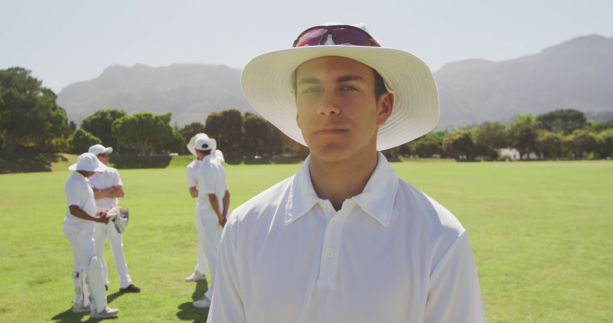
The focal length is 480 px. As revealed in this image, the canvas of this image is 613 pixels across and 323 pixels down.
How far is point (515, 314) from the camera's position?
7.05 metres

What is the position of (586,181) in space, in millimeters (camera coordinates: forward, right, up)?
(32688, 19207, -1382)

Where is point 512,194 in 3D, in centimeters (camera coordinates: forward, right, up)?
(2464, 1064, -172)

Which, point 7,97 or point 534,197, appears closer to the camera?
point 534,197

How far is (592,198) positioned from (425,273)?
24.8 meters

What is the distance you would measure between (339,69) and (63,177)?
1784 inches

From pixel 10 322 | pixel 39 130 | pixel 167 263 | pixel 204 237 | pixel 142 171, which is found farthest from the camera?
pixel 39 130

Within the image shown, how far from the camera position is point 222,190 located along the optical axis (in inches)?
335

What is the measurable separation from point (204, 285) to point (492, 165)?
6176cm

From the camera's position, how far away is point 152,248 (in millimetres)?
11977

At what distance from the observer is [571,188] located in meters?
27.8

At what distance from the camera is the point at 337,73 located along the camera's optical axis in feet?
6.87

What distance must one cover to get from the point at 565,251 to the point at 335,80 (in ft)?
37.0

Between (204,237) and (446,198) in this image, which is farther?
(446,198)

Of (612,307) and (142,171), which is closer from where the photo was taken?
(612,307)

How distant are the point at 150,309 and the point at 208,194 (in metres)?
2.08

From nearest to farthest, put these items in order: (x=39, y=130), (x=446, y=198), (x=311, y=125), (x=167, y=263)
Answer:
(x=311, y=125)
(x=167, y=263)
(x=446, y=198)
(x=39, y=130)

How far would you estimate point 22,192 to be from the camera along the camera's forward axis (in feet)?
89.9

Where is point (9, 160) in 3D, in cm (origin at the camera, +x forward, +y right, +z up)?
(6062, -3779, 11)

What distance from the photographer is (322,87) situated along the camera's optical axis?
2104mm

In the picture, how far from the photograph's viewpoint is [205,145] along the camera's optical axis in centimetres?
863

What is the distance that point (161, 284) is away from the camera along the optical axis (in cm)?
881

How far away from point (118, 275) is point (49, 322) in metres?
2.60
